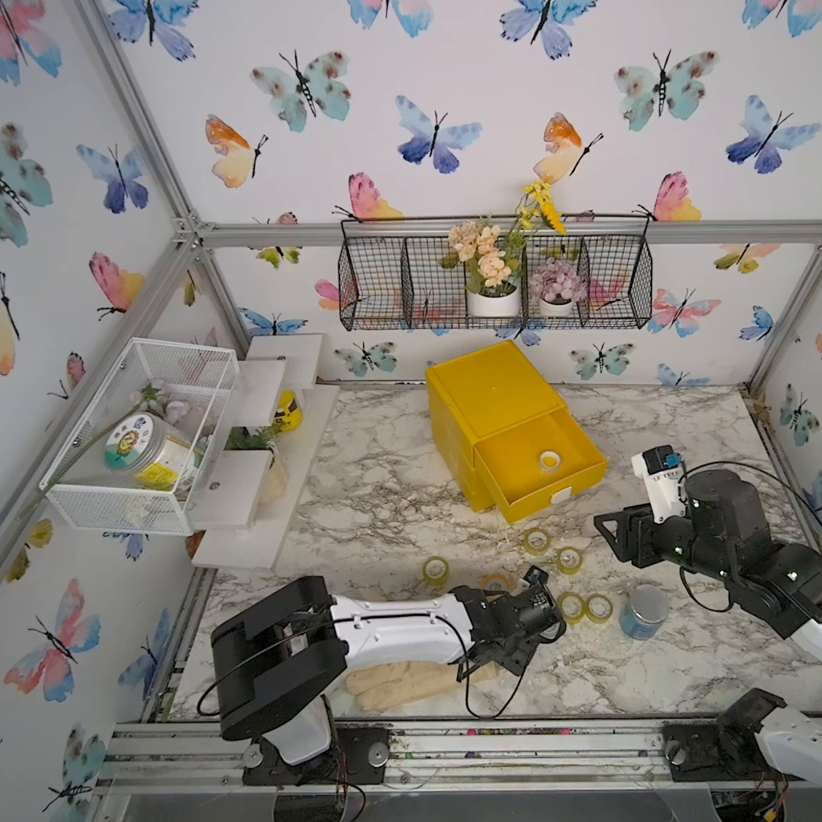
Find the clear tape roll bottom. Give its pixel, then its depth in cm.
(550, 460), 90.0 cm
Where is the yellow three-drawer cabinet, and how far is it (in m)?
(507, 437), 0.855 m
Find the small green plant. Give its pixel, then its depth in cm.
(245, 438), 98.6 cm
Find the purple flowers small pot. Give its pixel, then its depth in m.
(555, 285), 0.892 m
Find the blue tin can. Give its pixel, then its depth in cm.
(644, 611), 81.2 cm
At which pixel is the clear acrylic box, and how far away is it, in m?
(134, 458), 0.632 m
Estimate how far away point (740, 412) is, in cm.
118.8
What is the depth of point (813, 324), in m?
1.059
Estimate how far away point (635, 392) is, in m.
1.229
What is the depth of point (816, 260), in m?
0.999
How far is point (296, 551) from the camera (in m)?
0.967
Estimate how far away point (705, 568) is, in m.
0.583
